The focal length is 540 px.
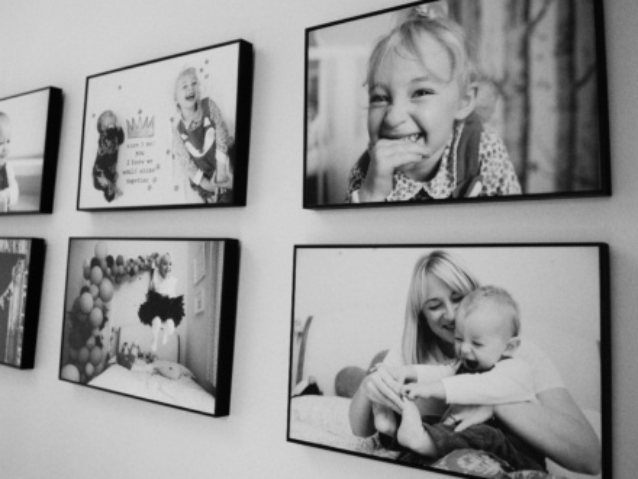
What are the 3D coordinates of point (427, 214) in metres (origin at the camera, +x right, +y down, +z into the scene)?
(0.20, -0.05, 1.01)

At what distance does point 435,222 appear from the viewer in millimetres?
998

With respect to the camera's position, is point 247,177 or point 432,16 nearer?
point 432,16

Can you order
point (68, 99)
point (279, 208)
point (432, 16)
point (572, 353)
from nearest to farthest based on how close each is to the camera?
point (572, 353), point (432, 16), point (279, 208), point (68, 99)

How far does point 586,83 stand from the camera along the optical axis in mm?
860

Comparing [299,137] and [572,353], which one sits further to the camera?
[299,137]

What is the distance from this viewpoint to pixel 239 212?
1.22m

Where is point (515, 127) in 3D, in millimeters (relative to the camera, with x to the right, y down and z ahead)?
(319, -184, 907)

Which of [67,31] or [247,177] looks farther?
[67,31]

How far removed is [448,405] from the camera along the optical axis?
36.4 inches

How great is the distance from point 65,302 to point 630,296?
129 cm

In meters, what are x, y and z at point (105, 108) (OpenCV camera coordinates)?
(-0.59, -0.36, 1.43)

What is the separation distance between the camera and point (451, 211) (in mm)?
985

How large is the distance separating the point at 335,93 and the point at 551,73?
39 centimetres

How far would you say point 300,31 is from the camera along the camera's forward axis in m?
1.19

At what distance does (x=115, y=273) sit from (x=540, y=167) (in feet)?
3.28

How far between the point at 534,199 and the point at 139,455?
1068mm

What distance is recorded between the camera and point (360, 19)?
1.07 metres

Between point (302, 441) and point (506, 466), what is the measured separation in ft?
1.22

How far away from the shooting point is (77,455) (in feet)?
4.65

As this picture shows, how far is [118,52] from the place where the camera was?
1486mm

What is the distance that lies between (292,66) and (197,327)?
0.62 metres

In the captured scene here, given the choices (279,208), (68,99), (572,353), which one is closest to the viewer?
(572,353)
